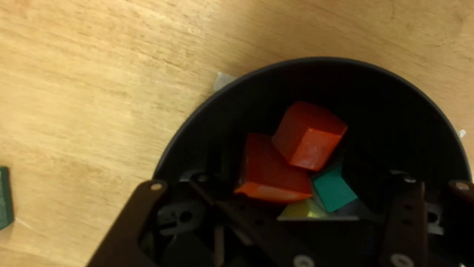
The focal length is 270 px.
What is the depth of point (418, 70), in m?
0.20
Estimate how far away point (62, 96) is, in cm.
17.7
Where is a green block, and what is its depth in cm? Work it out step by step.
Pixel: (5, 192)
Endpoints: (6, 168), (6, 226)
Size in the image = 226 − 168 = 58 px
Actual size ≈ 3.8 cm
Depth = focal length × actual size / size in the image = 270 × 3.8 / 58 = 17.7 cm
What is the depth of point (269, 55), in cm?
18.5
